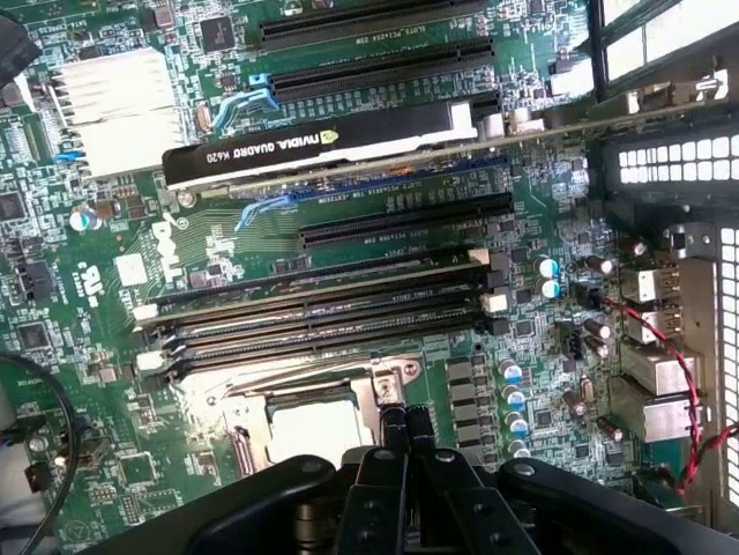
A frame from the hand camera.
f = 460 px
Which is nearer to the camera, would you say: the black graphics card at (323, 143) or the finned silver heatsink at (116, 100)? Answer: The black graphics card
